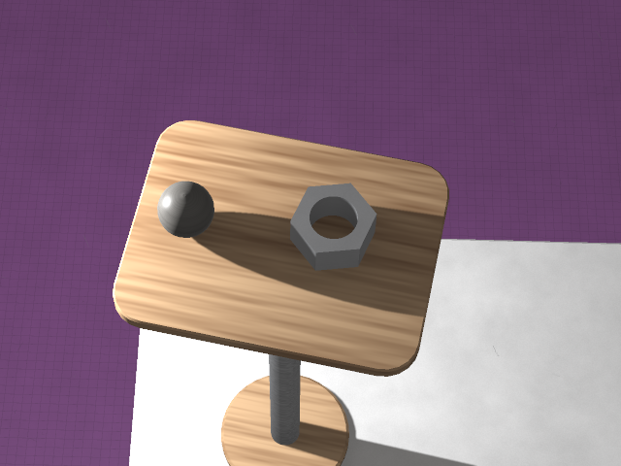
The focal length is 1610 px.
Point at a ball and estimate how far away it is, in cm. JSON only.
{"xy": [185, 209], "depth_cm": 81.3}
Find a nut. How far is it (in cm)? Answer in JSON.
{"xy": [333, 205], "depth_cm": 83.4}
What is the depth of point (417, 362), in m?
1.116
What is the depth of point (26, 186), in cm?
206.2
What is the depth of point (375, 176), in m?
0.855
